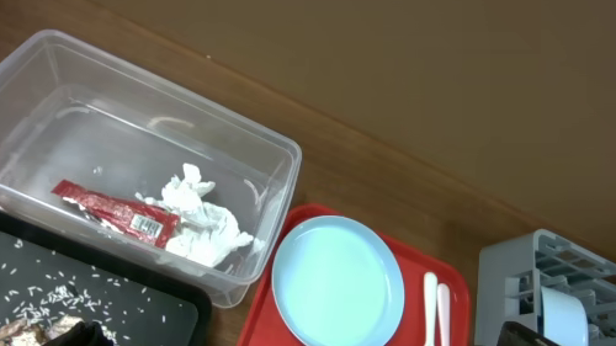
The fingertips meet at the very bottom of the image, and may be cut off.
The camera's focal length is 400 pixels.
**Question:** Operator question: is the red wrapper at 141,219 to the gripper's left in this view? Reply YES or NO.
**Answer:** YES

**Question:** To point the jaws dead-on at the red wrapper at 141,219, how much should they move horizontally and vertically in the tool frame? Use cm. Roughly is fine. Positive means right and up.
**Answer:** (-18, -14)

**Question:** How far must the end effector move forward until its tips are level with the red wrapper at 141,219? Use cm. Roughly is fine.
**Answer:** 32

